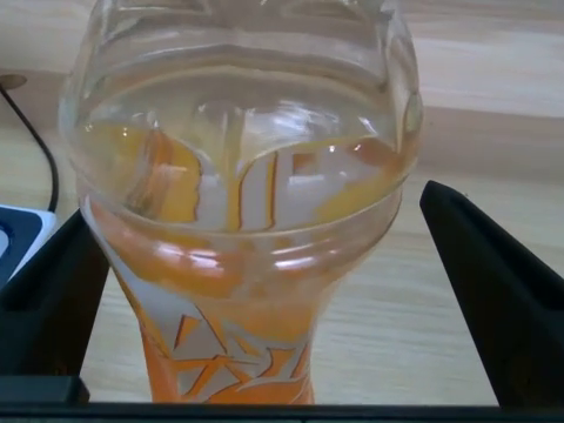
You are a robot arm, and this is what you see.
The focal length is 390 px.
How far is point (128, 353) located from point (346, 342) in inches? 4.9
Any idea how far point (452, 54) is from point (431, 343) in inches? 12.6
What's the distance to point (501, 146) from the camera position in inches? 15.7
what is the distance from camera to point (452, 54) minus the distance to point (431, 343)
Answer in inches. 7.4
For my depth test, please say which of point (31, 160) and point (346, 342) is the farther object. point (31, 160)
